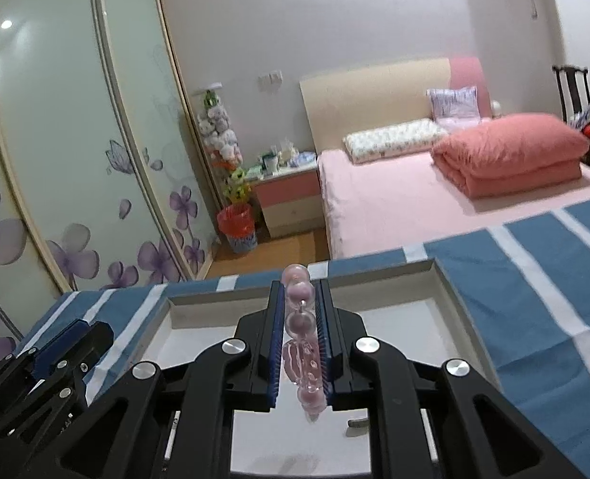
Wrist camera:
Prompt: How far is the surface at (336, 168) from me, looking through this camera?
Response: That's 1.731 m.

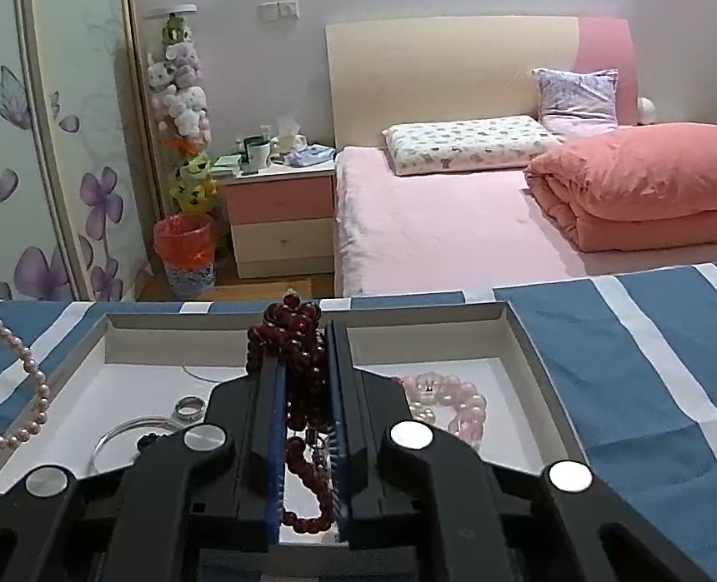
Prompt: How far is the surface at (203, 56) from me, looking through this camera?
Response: That's 2.058 m.

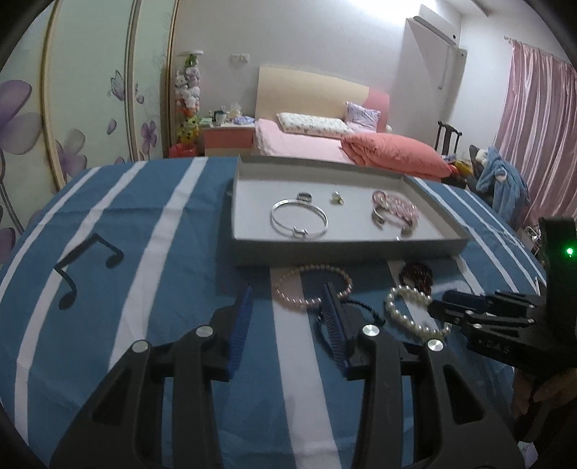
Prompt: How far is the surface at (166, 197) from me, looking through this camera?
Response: That's 0.274 m.

